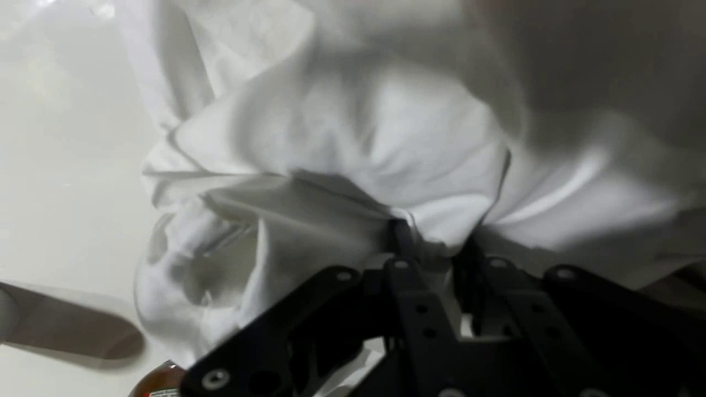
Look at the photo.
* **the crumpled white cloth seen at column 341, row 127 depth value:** 13.3 cm
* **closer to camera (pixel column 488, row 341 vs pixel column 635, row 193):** pixel column 488, row 341
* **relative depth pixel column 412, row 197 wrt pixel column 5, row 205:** -2.9 cm
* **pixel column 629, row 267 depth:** 14.7 cm
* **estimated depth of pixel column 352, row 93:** 13.1 cm
